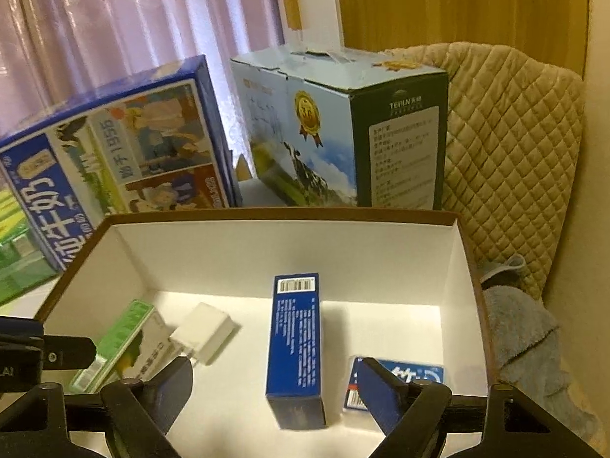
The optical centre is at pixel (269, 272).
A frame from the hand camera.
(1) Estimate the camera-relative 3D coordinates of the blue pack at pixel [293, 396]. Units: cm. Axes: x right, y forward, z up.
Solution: (1.3, 24.6, -8.3)
